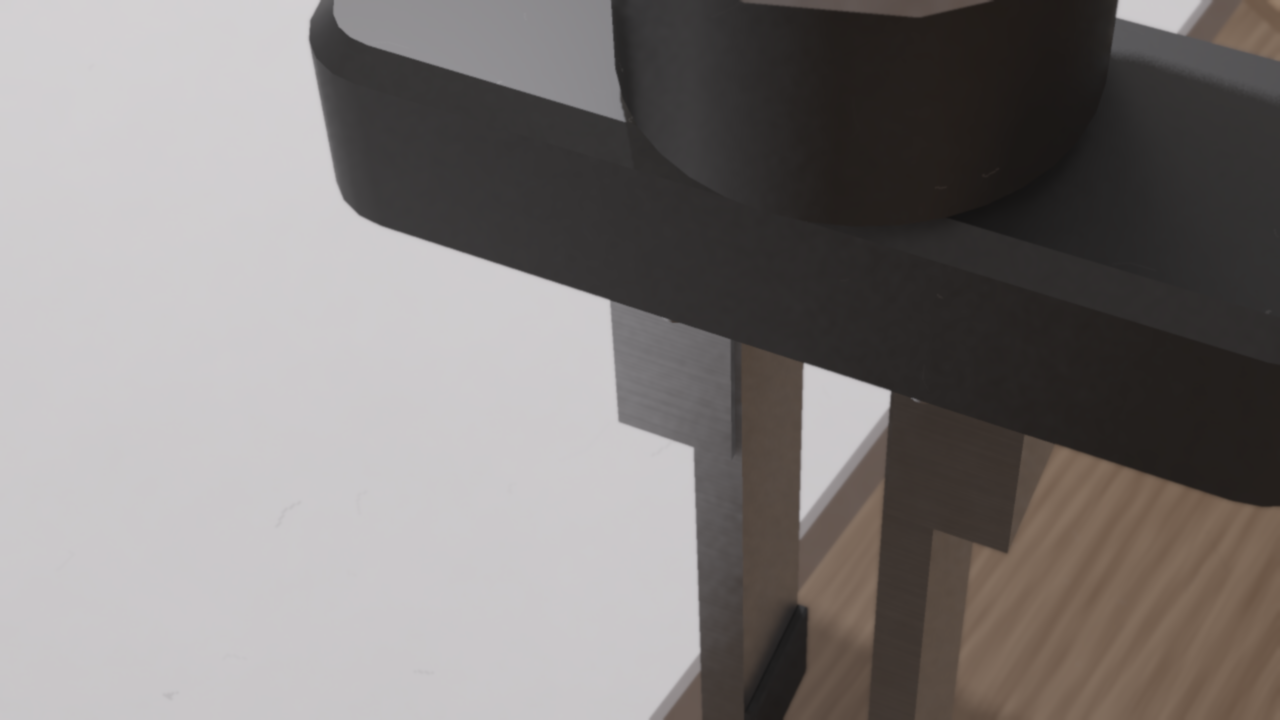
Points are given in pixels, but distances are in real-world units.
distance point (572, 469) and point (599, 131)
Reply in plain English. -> Point (599, 131) lies at a distance from point (572, 469) of about 284 mm.
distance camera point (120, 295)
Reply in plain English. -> The range from the camera to point (120, 295) is 591 mm.
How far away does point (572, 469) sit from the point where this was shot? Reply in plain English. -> The z-distance from the camera to point (572, 469) is 563 mm.
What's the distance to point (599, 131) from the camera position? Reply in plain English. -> The camera's distance to point (599, 131) comes out to 284 mm.
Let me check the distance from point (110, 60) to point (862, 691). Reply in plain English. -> Straight-line distance, point (110, 60) to point (862, 691): 949 mm.
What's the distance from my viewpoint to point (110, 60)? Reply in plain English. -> The depth of point (110, 60) is 647 mm.
